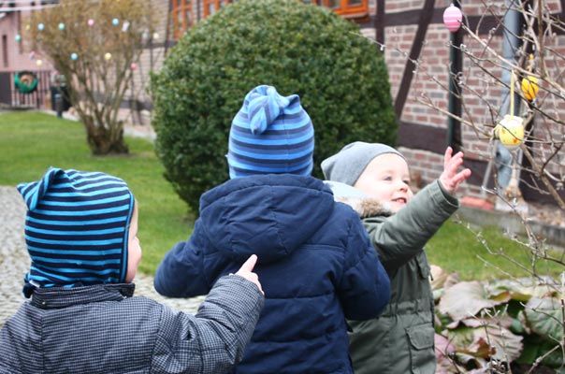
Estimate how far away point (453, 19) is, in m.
3.145
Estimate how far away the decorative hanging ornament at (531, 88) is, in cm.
296.1
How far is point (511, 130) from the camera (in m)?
2.668
